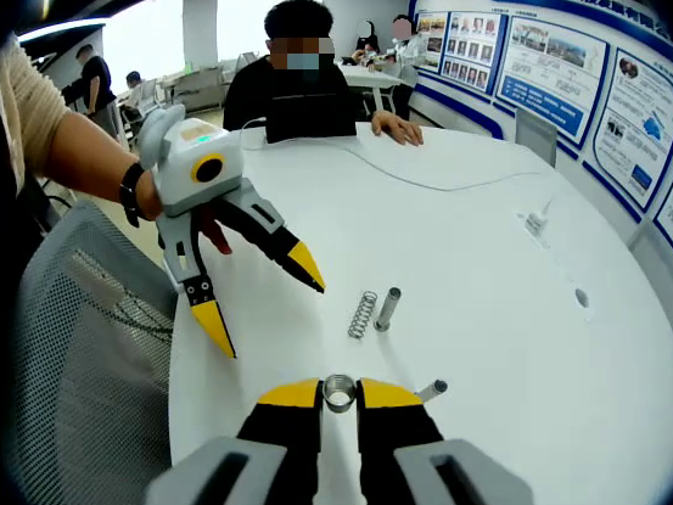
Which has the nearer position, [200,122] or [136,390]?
[200,122]

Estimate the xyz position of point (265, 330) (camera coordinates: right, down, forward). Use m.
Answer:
(-0.071, 0.078, 0.243)

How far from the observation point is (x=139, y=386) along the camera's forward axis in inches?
7.56

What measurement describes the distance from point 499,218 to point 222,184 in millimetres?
456

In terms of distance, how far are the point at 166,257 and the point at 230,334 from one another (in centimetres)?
10.6

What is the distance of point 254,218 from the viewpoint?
8.62 inches

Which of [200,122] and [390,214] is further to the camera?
[390,214]

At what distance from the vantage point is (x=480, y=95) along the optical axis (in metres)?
2.220

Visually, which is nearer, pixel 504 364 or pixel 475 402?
pixel 475 402

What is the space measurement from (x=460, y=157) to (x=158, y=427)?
2.627 feet

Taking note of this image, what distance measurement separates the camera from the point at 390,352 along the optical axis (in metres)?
0.234

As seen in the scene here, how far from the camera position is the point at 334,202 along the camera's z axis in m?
0.400

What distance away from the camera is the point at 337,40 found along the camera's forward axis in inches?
121.78

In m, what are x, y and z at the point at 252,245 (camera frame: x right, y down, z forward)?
(-0.110, -0.010, 0.325)

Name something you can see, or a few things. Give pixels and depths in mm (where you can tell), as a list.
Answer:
- held spring [338,392]: 121 mm
- mesh chair [94,348]
- person [295,80]: 696 mm

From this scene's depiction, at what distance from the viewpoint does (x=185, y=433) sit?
158mm

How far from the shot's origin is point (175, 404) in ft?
0.577

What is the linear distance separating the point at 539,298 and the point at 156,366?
52.2cm
